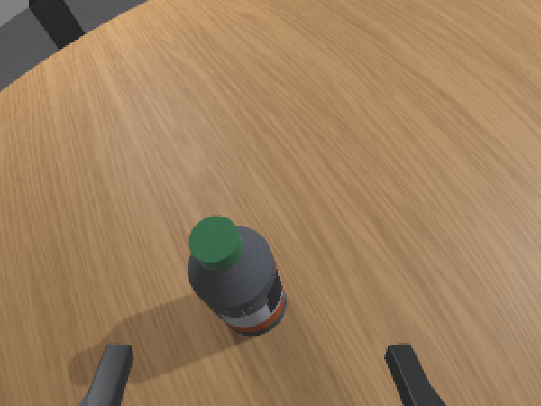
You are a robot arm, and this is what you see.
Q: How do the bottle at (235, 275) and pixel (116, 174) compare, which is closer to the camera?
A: The bottle at (235, 275).
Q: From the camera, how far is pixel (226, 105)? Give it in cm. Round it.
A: 46 centimetres.
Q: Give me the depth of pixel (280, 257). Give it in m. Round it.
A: 0.34 metres.
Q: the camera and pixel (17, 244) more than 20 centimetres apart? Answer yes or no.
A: Yes.
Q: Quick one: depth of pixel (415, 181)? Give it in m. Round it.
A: 0.37 metres.
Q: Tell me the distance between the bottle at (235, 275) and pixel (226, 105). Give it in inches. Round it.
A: 11 inches.
